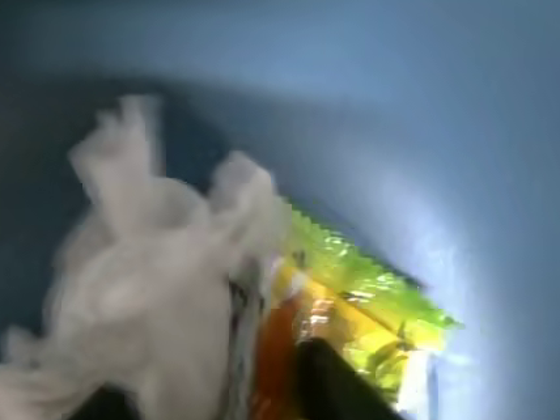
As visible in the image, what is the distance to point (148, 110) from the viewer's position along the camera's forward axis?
0.305 feet

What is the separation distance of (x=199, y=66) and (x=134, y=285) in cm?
5.1

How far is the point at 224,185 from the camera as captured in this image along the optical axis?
0.289ft

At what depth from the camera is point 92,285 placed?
0.078m

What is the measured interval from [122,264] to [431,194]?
7.1 cm

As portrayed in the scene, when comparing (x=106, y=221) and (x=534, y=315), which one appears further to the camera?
(x=534, y=315)

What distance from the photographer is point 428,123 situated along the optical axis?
10.2 centimetres

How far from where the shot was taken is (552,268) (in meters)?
0.107

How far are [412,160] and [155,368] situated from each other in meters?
0.072

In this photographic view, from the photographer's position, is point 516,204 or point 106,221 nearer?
point 106,221

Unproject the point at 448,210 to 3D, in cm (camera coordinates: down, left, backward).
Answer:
(0.0, -3.9, -10.4)

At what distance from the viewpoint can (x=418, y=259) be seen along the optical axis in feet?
0.338

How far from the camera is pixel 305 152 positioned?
0.100 metres

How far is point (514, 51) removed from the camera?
0.337 feet

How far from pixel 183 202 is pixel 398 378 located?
0.058 metres

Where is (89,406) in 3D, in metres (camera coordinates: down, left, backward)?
(0.030, 0.029, -0.061)

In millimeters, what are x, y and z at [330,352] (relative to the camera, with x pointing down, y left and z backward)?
(28, -10, -85)

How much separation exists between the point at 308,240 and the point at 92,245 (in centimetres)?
4.4

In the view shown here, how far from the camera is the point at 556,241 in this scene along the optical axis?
107 millimetres
